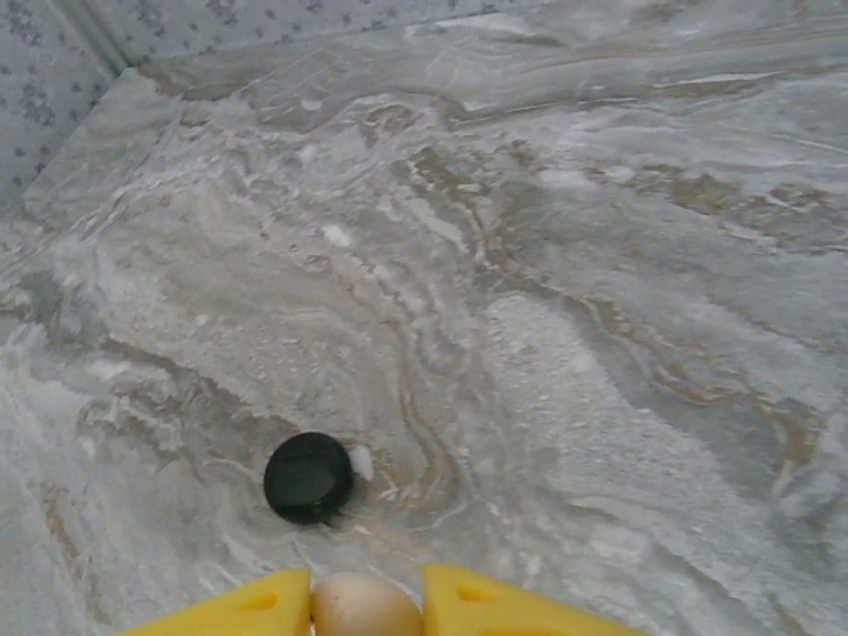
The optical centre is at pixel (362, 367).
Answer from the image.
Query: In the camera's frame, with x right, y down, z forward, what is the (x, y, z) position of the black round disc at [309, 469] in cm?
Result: (-2.7, 5.2, 31.0)
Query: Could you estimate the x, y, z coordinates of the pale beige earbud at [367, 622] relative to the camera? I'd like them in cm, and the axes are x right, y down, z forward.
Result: (0.1, 3.6, 8.5)
